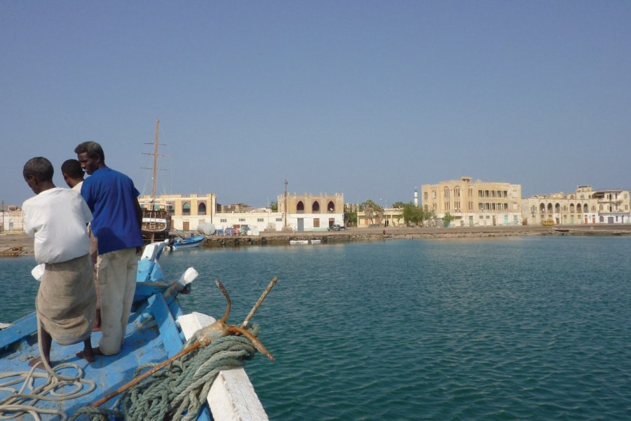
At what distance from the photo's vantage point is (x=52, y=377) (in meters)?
3.45

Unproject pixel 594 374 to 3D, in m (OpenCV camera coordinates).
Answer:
(5.47, 3.20, 8.75)

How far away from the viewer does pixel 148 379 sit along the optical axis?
328 centimetres

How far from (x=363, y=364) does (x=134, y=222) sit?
649 centimetres

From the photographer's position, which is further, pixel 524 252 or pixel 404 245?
pixel 404 245

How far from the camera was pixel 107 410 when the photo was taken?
2.97m

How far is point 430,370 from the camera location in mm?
8953

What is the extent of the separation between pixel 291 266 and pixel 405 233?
45465 mm

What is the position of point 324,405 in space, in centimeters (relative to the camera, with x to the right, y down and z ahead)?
(15, 317, 728)

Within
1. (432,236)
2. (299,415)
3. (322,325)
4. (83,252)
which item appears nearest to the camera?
(83,252)

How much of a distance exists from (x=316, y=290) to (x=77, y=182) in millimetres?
16447

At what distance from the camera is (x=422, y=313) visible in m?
14.7

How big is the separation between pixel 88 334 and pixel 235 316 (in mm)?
10872

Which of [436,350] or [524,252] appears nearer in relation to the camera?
[436,350]

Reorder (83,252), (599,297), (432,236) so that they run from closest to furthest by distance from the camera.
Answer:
1. (83,252)
2. (599,297)
3. (432,236)

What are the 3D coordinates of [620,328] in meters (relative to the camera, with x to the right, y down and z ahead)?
(8.47, 3.28, 12.40)

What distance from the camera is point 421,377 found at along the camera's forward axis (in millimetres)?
8531

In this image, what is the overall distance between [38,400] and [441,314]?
42.5ft

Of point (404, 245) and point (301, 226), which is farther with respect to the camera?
point (301, 226)

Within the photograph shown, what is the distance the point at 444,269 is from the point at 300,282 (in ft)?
33.9

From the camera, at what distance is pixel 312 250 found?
48.3 m

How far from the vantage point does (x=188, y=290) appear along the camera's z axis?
5395mm

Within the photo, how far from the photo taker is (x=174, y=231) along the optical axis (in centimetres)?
5962
